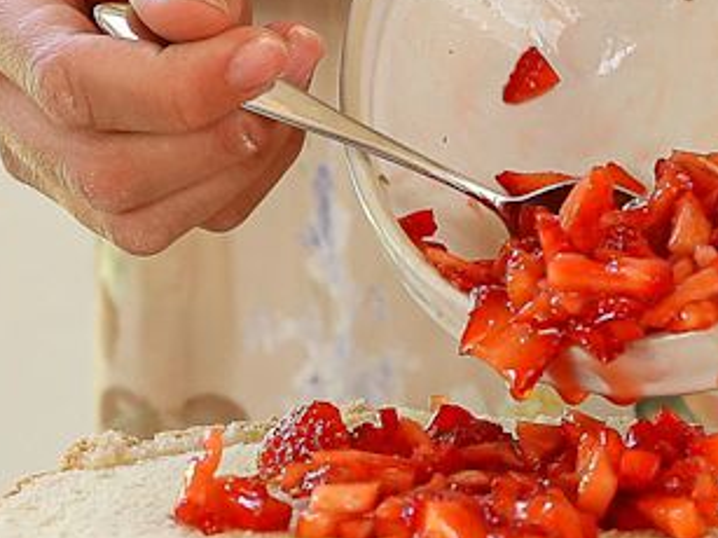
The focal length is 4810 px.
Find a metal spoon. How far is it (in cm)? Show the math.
Pixel: (349, 129)
Endpoints: (92, 15), (550, 211)
Size in pixels = √((550 - 92)² + (211 - 15)²) = 498 px
Actual size ≈ 10.8 cm
Distance from the camera = focal length × actual size / size in pixels = 4810 × 10.8 / 498 = 104.3 cm
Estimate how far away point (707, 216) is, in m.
1.047
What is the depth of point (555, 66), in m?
1.119
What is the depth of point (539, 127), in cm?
111.4
